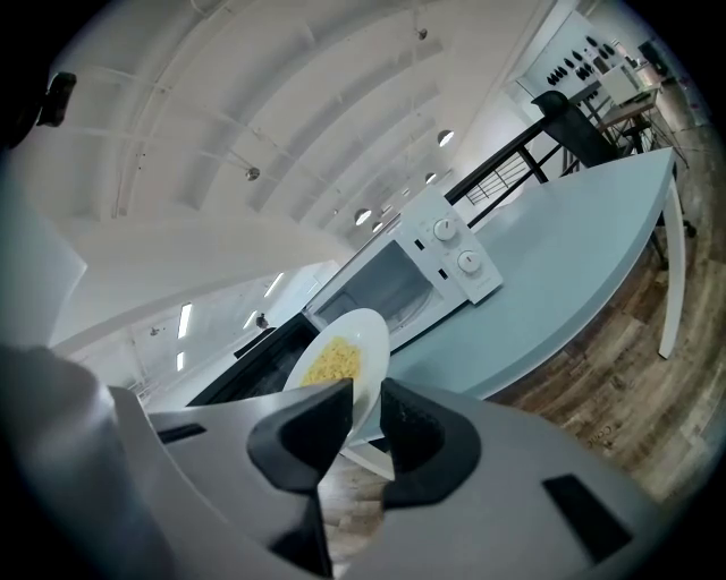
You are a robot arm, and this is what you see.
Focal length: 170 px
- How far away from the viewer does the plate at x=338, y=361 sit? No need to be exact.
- 16 cm or so.
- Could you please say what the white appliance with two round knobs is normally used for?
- Heating food
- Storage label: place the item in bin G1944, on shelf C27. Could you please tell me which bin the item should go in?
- The item should go in bin G1944.
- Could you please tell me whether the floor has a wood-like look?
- Yes, the floor has a wood-like look.
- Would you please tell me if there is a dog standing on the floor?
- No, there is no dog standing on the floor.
